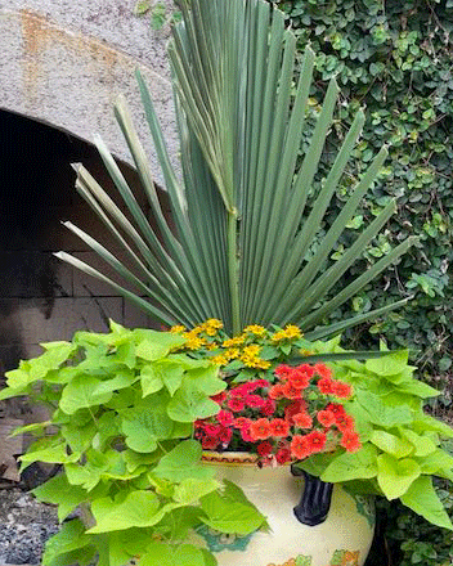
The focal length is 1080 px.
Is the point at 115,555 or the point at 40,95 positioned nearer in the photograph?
the point at 115,555

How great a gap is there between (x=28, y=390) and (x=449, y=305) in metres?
1.39

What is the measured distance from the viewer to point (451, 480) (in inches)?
108

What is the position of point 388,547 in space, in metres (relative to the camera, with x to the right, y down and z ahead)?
(0.45, 0.73, 3.00)

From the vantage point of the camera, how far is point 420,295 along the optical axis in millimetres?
3323

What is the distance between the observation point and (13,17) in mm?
3224

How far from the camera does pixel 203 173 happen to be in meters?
2.83

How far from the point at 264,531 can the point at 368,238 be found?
0.79 meters

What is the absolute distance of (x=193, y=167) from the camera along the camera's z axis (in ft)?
9.31

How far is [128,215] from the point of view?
4.30 meters

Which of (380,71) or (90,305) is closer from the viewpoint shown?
(380,71)

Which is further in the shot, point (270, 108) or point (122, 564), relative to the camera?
point (270, 108)

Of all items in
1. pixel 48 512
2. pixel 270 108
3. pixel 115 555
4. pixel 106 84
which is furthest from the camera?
pixel 48 512

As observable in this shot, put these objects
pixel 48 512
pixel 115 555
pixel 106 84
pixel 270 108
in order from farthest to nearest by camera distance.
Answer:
pixel 48 512
pixel 106 84
pixel 270 108
pixel 115 555

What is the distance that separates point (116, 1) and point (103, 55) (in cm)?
18

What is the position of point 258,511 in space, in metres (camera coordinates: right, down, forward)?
(0.07, 0.51, 2.43)

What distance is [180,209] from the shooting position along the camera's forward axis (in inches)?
113

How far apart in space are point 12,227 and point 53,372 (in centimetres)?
174

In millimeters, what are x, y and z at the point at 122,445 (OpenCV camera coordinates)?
(-252, 396, 2629)

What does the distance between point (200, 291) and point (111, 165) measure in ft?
1.31

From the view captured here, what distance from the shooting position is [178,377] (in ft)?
7.80

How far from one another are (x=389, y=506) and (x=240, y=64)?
1.24 metres

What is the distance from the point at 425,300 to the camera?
333cm
